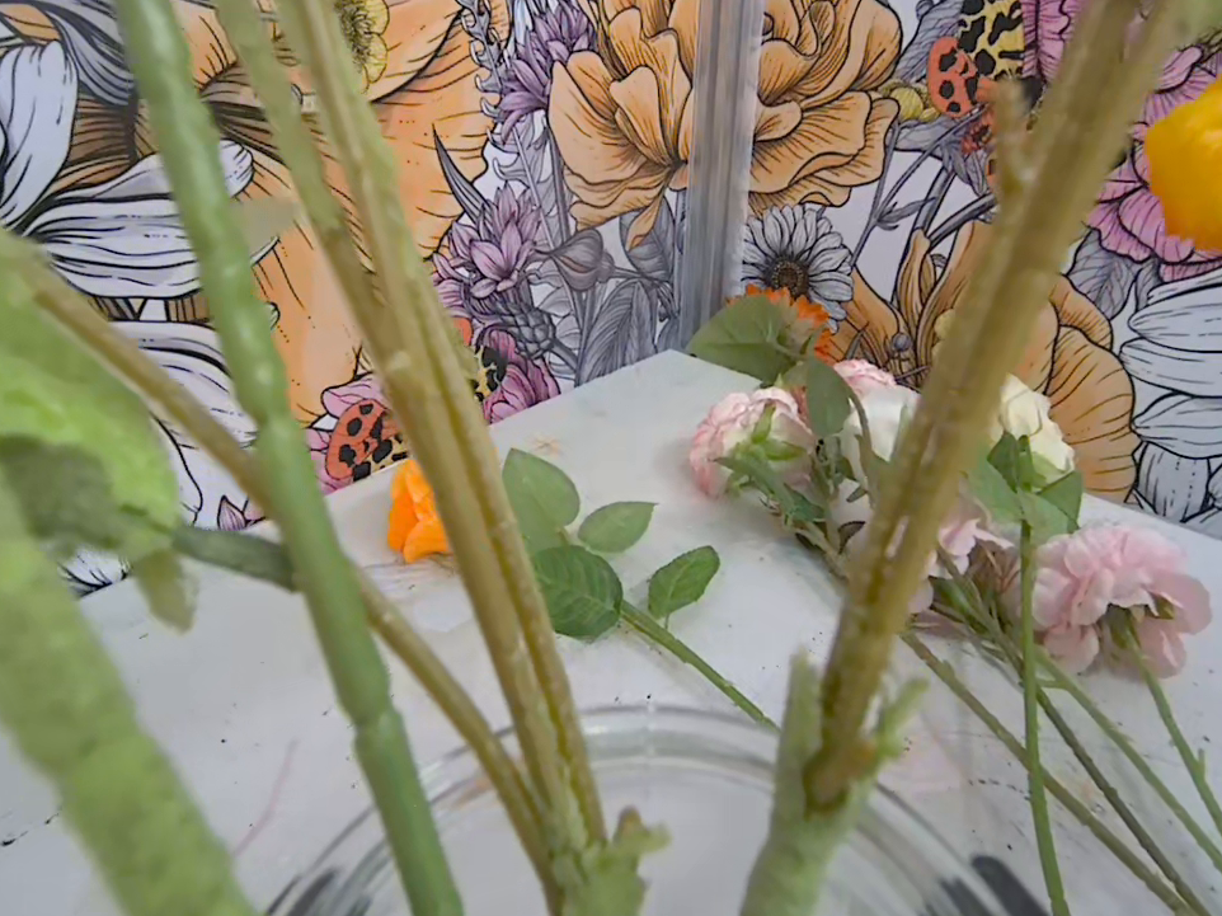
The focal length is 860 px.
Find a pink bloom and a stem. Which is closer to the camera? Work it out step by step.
Pink bloom: pixel (748, 414), depth ≈ 52.7 cm
Stem: pixel (1028, 679), depth ≈ 36.2 cm
Comparison: 36.2 < 52.7
Closer: stem
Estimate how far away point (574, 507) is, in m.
0.467
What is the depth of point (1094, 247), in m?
0.597
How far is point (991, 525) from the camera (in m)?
0.434
